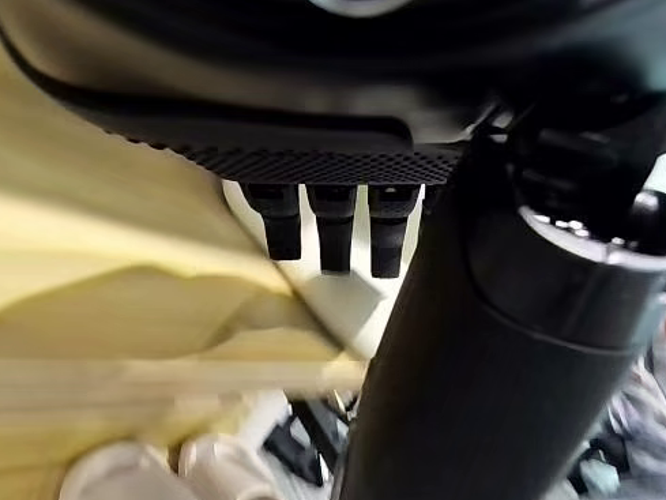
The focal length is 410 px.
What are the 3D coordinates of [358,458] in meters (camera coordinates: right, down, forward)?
(0.005, 0.042, 0.084)

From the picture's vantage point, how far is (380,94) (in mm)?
53

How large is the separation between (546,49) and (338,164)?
0.136 ft

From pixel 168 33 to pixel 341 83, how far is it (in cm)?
2.0

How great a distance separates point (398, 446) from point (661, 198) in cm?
5.8

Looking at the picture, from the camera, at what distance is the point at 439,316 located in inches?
2.44

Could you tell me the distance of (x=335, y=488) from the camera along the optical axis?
0.321ft

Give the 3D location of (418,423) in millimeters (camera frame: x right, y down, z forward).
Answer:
(15, 29, 69)

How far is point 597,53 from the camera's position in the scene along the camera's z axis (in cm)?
4.5

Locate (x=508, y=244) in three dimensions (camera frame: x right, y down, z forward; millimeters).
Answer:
(23, -1, 52)

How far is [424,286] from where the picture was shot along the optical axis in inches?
2.54

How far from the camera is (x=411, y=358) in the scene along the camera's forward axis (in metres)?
0.068

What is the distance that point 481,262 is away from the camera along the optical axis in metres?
0.055

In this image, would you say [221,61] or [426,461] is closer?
[221,61]

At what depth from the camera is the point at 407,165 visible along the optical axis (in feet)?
0.255

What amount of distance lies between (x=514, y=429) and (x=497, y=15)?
0.057 meters

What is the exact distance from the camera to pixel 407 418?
0.071 meters

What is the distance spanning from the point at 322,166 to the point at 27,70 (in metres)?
0.046
